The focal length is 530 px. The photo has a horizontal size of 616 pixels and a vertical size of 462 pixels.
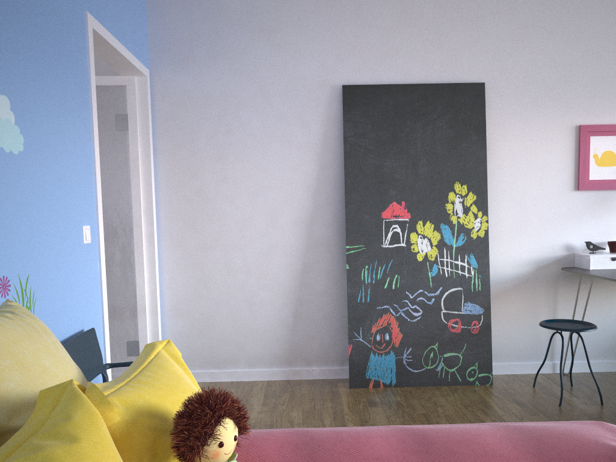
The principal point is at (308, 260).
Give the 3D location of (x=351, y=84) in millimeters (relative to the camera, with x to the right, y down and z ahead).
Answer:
(290, -1184, 3588)

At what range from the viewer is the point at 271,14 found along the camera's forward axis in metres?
3.54

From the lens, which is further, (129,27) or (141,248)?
(141,248)

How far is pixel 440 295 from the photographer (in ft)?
11.6

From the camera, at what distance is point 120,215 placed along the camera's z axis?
3.52m

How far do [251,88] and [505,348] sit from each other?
2.52 meters

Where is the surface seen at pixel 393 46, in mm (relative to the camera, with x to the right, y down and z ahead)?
(575, -1436, 3570)

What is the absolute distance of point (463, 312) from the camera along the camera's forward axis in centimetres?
355

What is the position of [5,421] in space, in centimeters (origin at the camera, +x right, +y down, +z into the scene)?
(-64, 34, 112)

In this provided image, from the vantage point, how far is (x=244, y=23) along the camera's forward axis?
11.6ft

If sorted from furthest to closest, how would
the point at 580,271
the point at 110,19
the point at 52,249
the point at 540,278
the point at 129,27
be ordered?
the point at 540,278 > the point at 580,271 > the point at 129,27 > the point at 110,19 > the point at 52,249

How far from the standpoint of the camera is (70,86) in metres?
2.32

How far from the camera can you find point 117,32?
2933mm

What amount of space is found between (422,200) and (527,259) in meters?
0.87

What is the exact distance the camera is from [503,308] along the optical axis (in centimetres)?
373

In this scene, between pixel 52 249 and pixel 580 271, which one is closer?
pixel 52 249

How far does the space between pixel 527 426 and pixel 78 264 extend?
1.91m

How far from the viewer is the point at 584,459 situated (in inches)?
58.9

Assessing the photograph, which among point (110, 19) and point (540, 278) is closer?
point (110, 19)

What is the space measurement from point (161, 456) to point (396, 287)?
2.53 metres

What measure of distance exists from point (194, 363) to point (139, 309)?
541mm

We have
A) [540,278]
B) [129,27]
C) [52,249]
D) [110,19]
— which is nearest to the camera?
[52,249]

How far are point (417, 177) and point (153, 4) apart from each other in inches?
82.4
